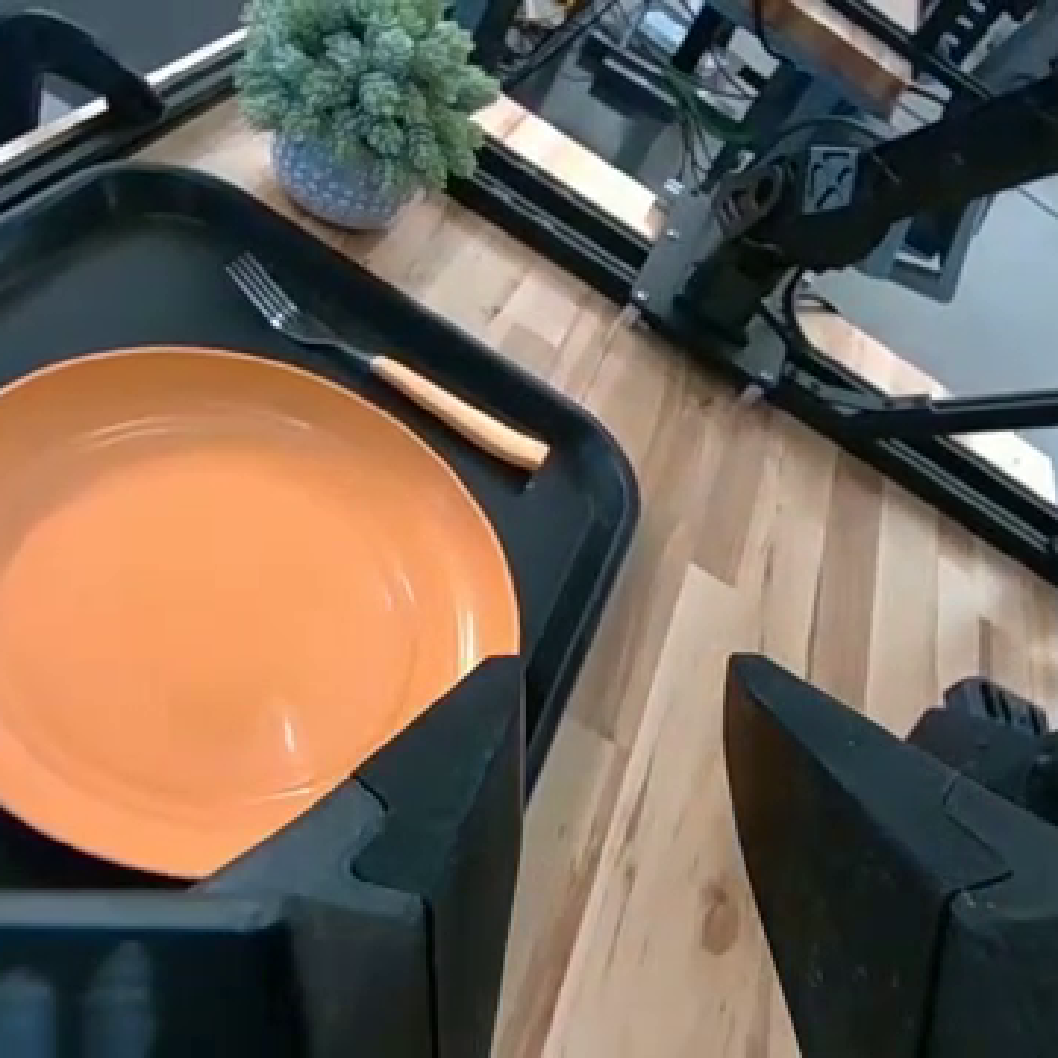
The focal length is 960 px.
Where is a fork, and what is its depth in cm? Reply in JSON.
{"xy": [506, 442], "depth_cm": 54.5}
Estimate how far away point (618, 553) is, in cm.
52.5
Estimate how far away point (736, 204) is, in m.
0.663
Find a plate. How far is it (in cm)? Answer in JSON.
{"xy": [195, 574], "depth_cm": 41.4}
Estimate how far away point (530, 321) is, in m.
0.653
